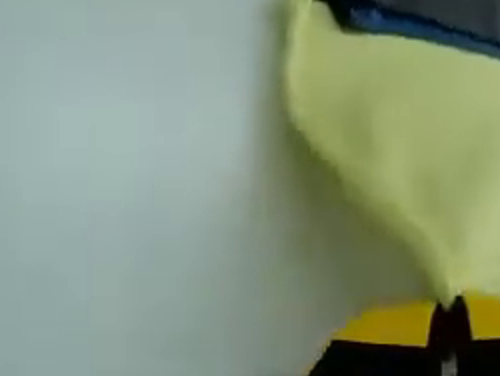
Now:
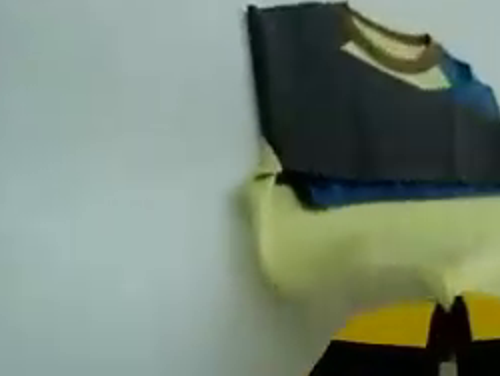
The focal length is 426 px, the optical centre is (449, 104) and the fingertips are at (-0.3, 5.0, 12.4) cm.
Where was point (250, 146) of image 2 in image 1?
out of view
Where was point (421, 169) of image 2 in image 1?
[459, 18]
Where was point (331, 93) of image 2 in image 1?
out of view
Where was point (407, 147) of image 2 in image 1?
out of view
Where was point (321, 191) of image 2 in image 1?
[360, 12]
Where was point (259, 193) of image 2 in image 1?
[297, 2]
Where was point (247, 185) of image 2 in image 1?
out of view
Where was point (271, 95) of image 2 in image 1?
out of view
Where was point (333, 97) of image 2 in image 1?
out of view
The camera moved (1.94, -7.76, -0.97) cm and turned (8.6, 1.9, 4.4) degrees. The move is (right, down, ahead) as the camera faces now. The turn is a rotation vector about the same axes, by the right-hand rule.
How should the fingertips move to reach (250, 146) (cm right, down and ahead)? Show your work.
Same point in image 1: out of view, so can't triangulate
Estimated depth ≈ 27.7 cm
Right of the camera ≈ -14.1 cm
Down from the camera ≈ 3.0 cm
From the fingertips = (right, down, depth) - fingertips = (-14.1, 3.0, 27.7) - (-0.3, 5.0, 12.4) = (-13.8, -2.0, 15.3) cm
Between the fingers? no
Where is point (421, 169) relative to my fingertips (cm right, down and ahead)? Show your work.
Same point in image 1: (459, 18)
Lens distortion: small
With the camera's turn undone = (459, 18) rotated by (-8.6, -1.9, -4.4) degrees = (441, 83)
Disparity in y = 83 - 169 = -86 px
Pixels from centre = 83 - 104 = -21 px
Depth = (focal length * move down - pixels from centre * move ahead) / disparity = (426 * (-7.76) - (-21) * (-0.97)) / (-86) = (-3305.76 - 20.37) / (-86) = -3326.13 / (-86) = 38.7 cm
Right of the camera = (x - centre x) * depth / focal length = (421 - 449) * 38.7 / 426 = -2.5 cm
Down from the camera = (y - centre y) * depth / focal length = (169 - 104) * 38.7 / 426 = 5.9 cm
From the fingertips = (right, down, depth) - fingertips = (-2.5, 5.9, 38.7) - (-0.3, 5.0, 12.4) = (-2.2, 0.9, 26.3) cm
Between the fingers? no
